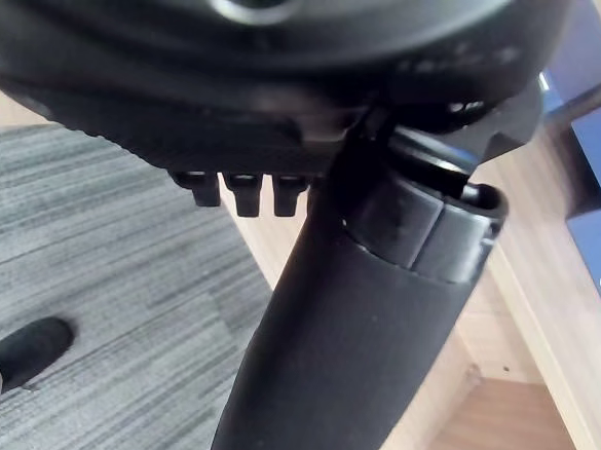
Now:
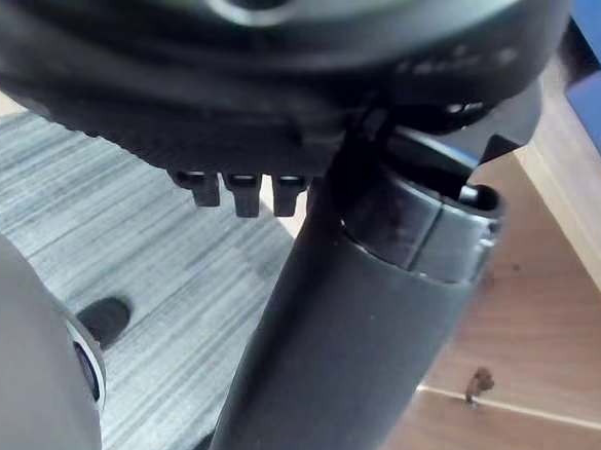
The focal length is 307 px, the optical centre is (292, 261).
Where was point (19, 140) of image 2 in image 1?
[15, 150]
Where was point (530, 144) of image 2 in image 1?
[510, 270]
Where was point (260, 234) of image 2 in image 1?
[239, 284]
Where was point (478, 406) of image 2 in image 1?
out of view
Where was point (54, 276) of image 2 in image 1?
[7, 293]
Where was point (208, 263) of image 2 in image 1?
[175, 305]
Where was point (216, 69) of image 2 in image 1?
on the gripper
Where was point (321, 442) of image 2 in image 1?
on the gripper
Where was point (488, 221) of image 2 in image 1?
on the gripper
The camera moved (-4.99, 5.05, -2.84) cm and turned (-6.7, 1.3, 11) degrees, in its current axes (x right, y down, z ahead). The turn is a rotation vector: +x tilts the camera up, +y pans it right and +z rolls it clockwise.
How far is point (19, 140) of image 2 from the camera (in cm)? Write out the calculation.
In image 1: (15, 150)
Lens distortion: small
Corrected for the turn = (15, 150) rotated by (6.7, -1.3, -11) degrees = (-31, 165)
Parallax in x = -31 - 19 = -50 px
Pixels from centre = -31 - 292 = -323 px
Depth = (focal length · move right - pixels from centre · move ahead) / parallax = (307 · (-4.99) - (-323) · (-2.84)) / (-50) = (-1531.93 - 917.32) / (-50) = -2449.25 / (-50) = 49.0 cm
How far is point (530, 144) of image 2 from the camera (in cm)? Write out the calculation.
In image 1: (510, 270)
Lens distortion: small
Corrected for the turn = (510, 270) rotated by (6.7, -1.3, -11) degrees = (496, 193)
Parallax in y = 193 - 144 = 49 px
Pixels from centre = 193 - 261 = -68 px
Depth = (focal length · move down - pixels from centre · move ahead) / parallax = (307 · 5.05 - (-68) · (-2.84)) / 49 = (1550.35 - 193.12) / 49 = 1357.23 / 49 = 27.7 cm
